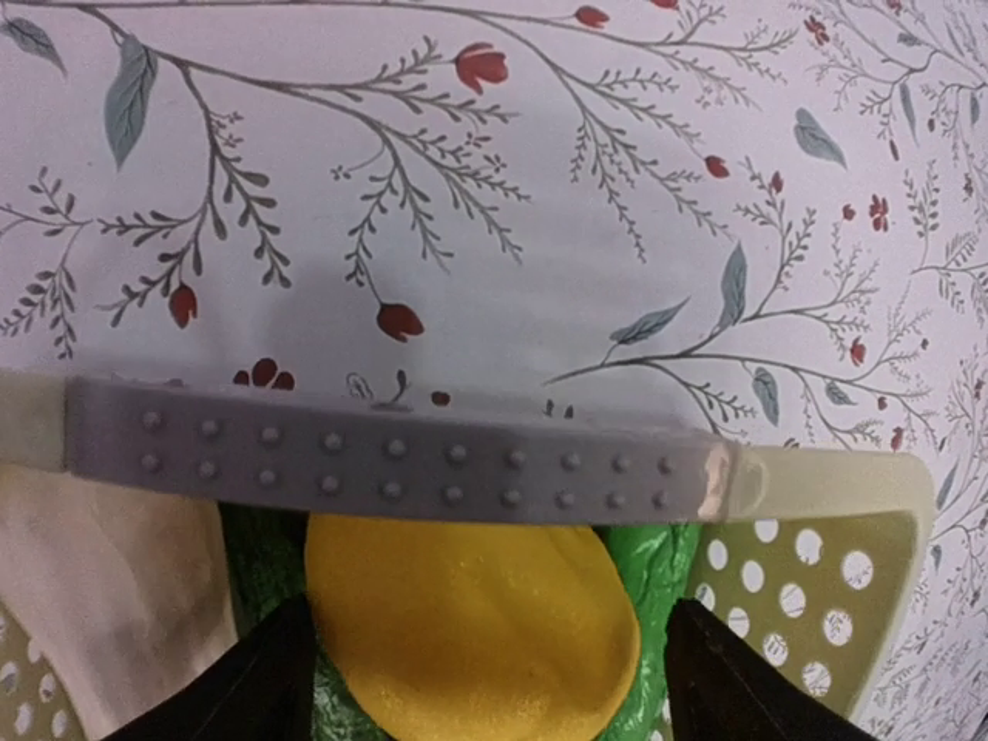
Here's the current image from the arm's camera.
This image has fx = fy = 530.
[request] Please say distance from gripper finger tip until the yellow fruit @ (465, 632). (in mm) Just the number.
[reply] 7
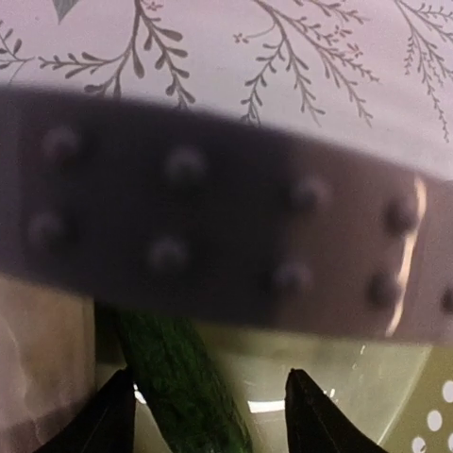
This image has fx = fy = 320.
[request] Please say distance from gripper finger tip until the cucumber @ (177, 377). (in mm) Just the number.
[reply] 11
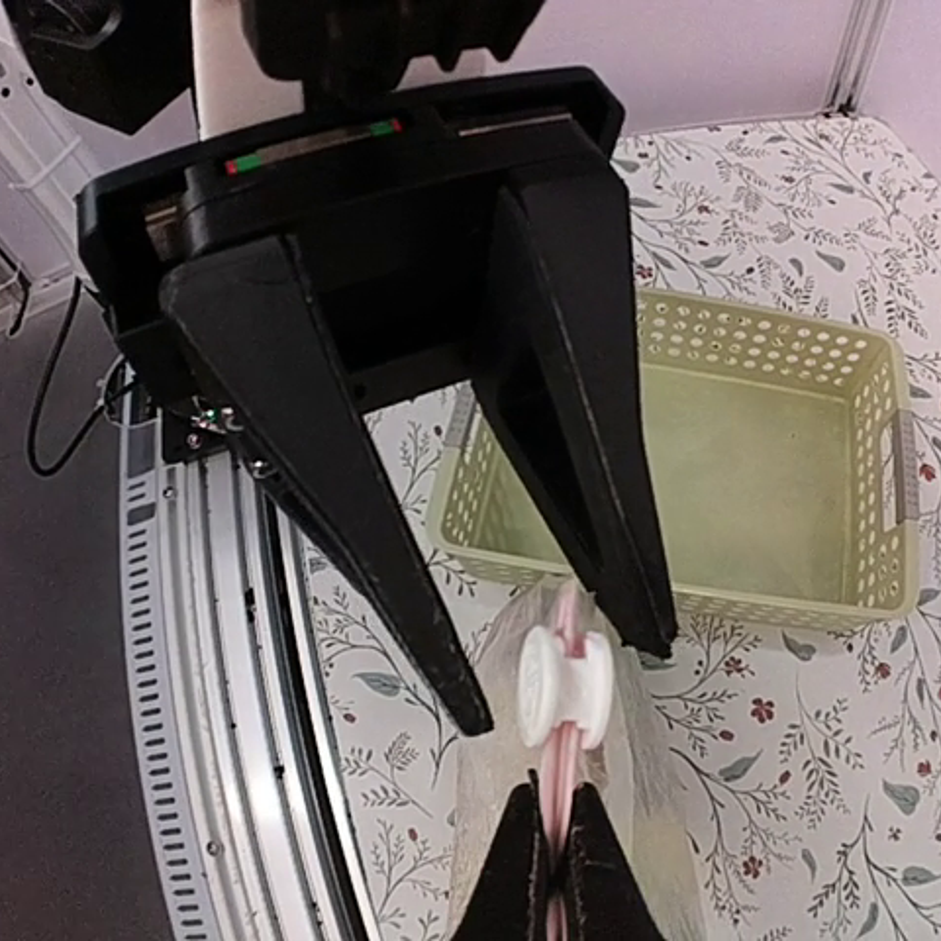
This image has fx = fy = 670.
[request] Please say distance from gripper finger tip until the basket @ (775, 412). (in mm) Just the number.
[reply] 448
